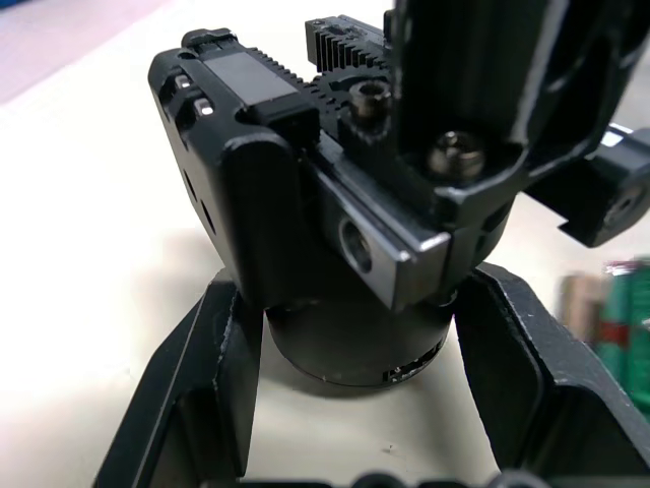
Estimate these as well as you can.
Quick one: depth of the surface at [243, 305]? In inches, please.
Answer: The surface at [243, 305] sits about 3.0 inches away.
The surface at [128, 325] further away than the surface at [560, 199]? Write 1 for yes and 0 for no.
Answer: 1
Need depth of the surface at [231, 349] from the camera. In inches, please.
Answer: 2.6 inches from the camera.
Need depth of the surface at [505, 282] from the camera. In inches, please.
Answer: Approximately 2.9 inches.
